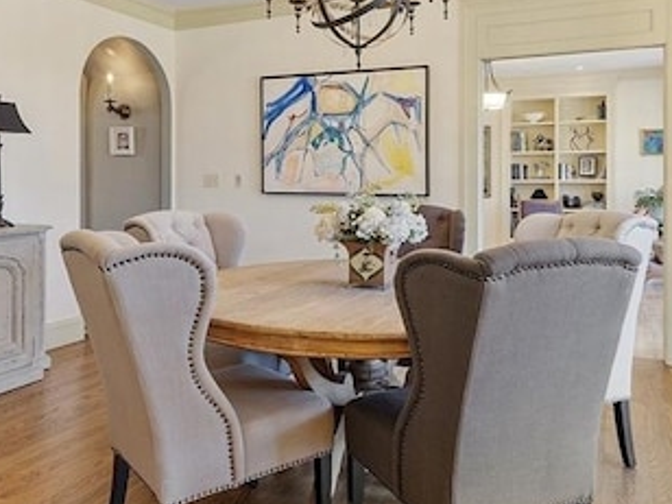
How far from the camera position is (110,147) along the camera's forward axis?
5712mm

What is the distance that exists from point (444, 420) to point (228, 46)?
416 cm

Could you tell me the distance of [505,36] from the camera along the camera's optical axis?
14.0ft

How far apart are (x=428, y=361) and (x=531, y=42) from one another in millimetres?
3195

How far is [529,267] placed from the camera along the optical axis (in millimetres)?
1457

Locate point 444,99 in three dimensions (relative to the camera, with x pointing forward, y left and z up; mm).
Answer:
(4446, -736, 1044)

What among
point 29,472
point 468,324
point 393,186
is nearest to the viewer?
point 468,324

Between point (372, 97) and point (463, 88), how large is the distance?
66 centimetres

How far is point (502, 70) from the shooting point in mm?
7861

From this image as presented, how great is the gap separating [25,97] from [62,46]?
473 mm

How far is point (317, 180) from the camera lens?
4883 mm

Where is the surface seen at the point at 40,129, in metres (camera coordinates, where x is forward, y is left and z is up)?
(4.24, 1.86, 0.78)

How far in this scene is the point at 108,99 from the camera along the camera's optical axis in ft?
18.7

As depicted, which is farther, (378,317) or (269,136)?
(269,136)

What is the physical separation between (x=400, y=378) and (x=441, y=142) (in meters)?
1.64

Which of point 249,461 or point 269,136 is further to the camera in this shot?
point 269,136

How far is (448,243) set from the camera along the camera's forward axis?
11.8 feet

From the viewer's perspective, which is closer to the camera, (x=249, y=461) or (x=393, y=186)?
(x=249, y=461)

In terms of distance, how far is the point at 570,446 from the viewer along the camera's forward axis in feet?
5.84

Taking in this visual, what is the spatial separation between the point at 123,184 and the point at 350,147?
216cm

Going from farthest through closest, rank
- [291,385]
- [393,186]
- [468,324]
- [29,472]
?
[393,186] > [29,472] > [291,385] > [468,324]

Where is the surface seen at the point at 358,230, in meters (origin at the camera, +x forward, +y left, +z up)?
(2.47, -0.09, 0.09)

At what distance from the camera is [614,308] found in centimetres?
165
